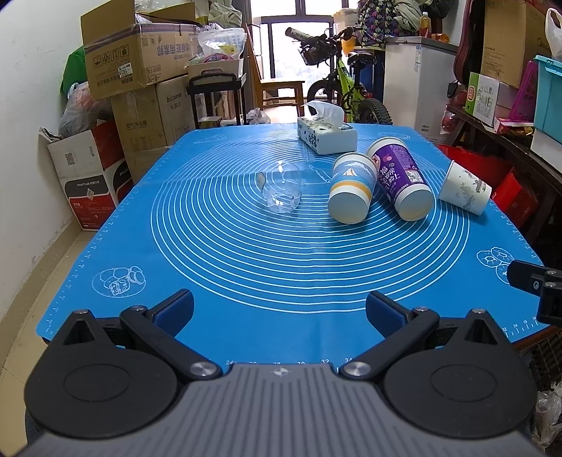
Prompt: Give the depth of the purple paper cup relative to the camera. (Unit: millimetres) Just the number.
Response: 312

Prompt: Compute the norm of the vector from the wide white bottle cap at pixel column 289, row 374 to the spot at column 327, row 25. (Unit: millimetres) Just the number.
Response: Not in frame.

Prompt: Is the distance from the camera to the spot at column 487, row 347 smaller than the distance from the camera to the spot at column 339, row 334? Reply YES or NO.
Response: YES.

Prompt: Give me the direct distance from the white paper cup at pixel column 463, row 190 to the spot at column 319, row 249. (Unit: millimetres) Just the number.
Response: 236

